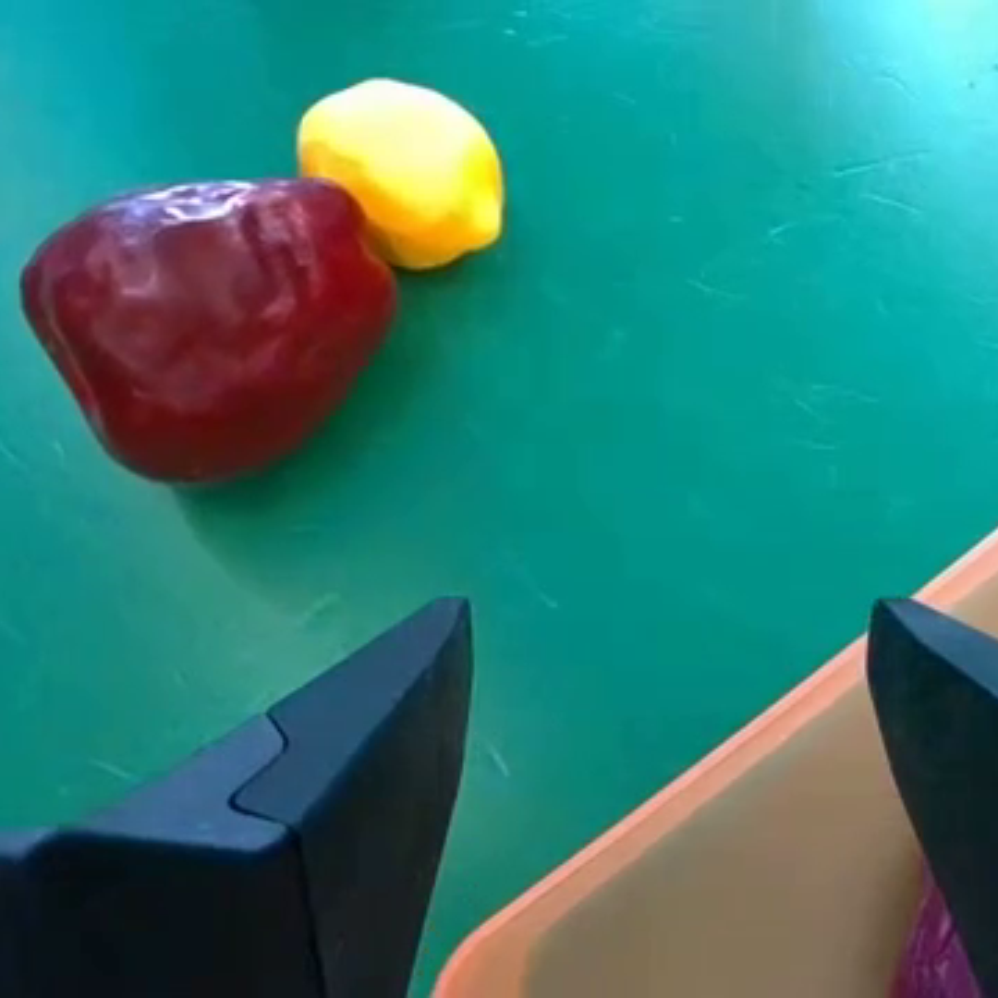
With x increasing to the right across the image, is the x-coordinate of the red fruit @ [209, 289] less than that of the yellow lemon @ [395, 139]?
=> yes
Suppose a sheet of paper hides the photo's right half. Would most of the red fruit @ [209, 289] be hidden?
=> no
